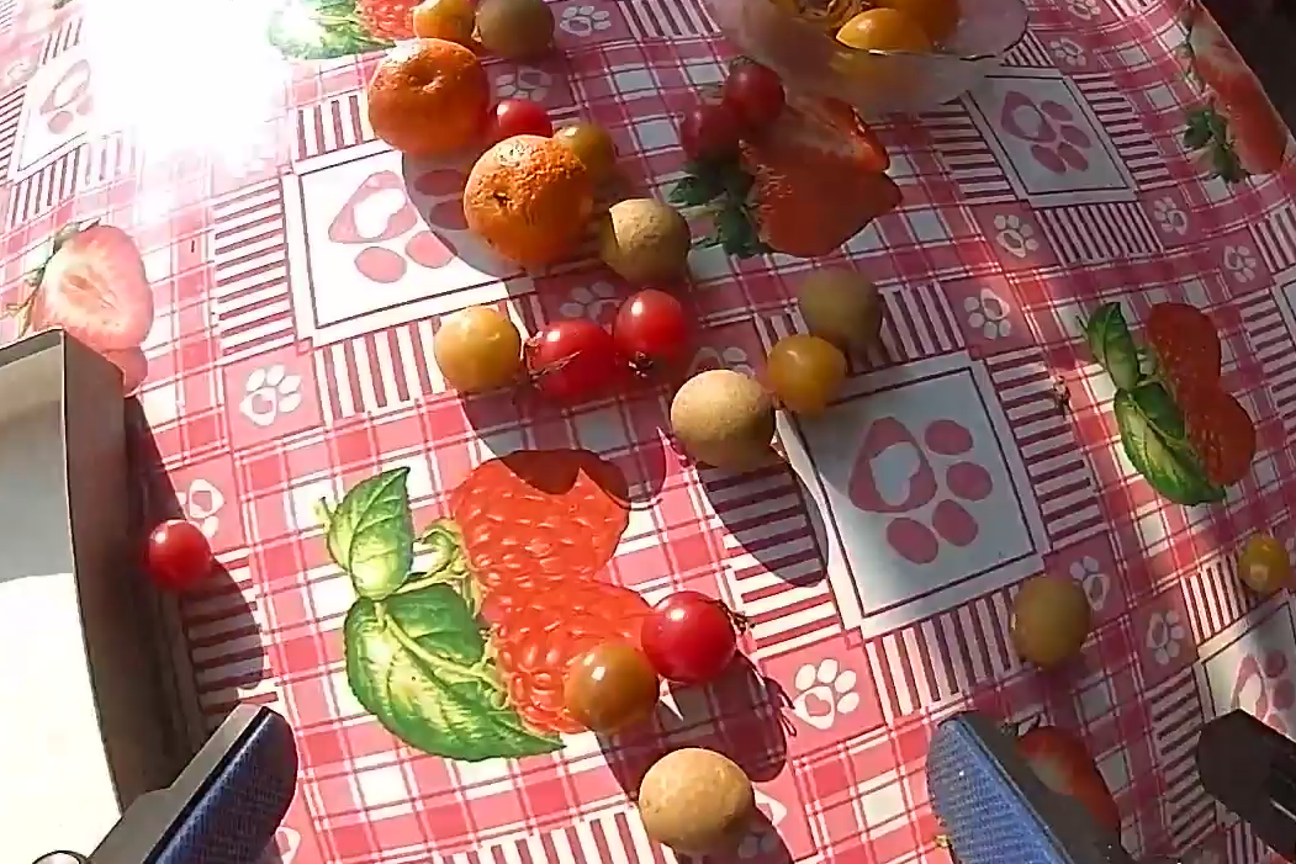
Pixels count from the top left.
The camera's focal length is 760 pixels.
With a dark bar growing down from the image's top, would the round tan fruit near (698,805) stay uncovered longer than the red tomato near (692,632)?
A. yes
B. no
A

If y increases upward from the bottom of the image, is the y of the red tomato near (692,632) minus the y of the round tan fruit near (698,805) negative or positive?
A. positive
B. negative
A

